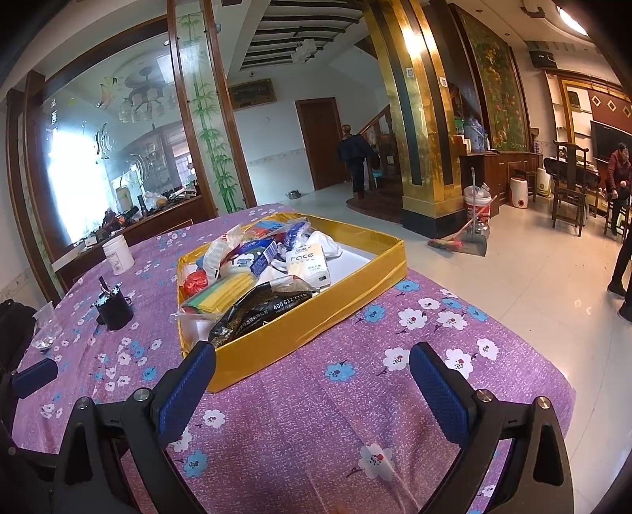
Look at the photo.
* **more distant of the tissue pack at (307,262) / the black bag at (260,307):** tissue pack
* **deeper object, point (403,461) vs point (241,186):** point (241,186)
* **front-most of point (370,360), point (273,236):** point (370,360)
* **point (266,243) depth (cm):** 32.6
* **viewer distance to point (276,409) (cm):** 15.3
* **point (155,244) distance from lens (cm):** 72.2
